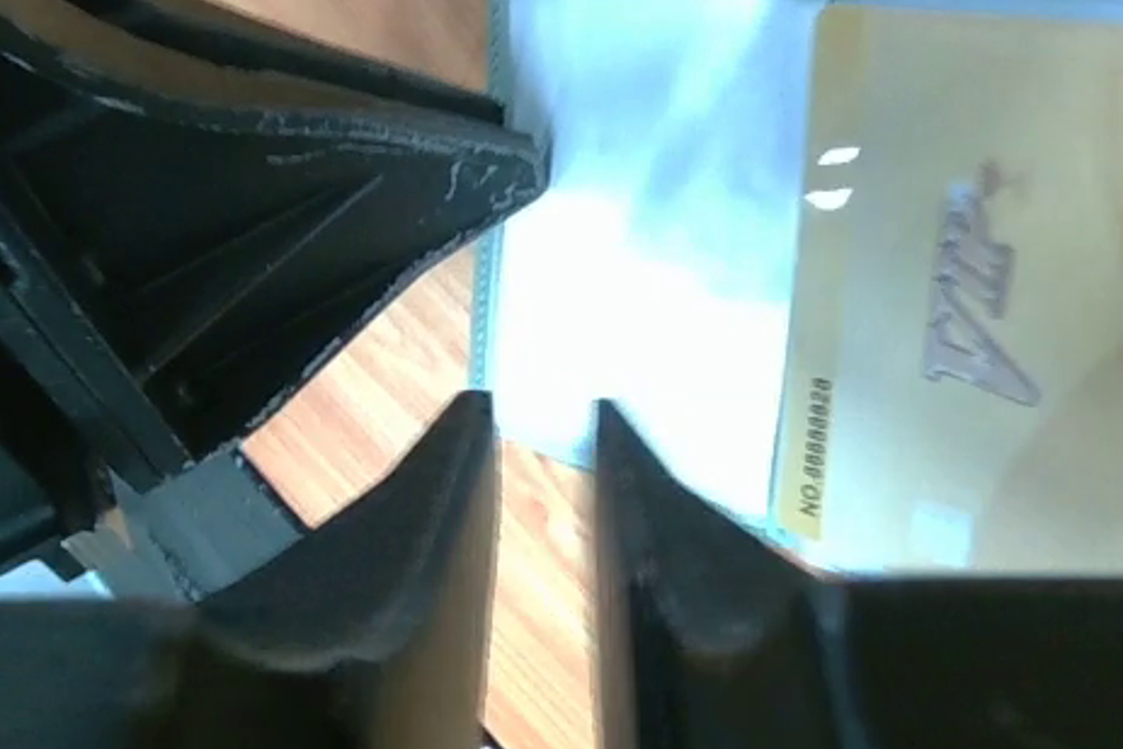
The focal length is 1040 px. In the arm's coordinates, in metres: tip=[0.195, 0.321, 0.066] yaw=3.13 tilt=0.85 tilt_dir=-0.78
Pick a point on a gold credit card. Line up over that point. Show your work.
Gold credit card: pixel (1027, 149)
Spot straight below the gripper: (706, 317)
Gap right in the image: about 0.052 m
Gap up in the image: about 0.038 m
Image right, in the arm's axes = (cos(yaw), sin(yaw)) = (cos(3.13), sin(3.13)) = (-1.000, 0.012)
Image up, in the arm's axes = (-sin(yaw), cos(yaw)) = (-0.012, -1.000)
Move = gap right * image right + gap up * image up = 0.052 * (-1.000, 0.012) + 0.038 * (-0.012, -1.000) = (-0.052, -0.037) m
Target = tip + move = (0.195, 0.321) + (-0.052, -0.037) = (0.143, 0.284) m
Distance to move = sqrt((-0.052)^2 + (-0.037)^2) = 0.064 m
Already lined up (within 0.02 m)? 0.064 >= 0.02, so no
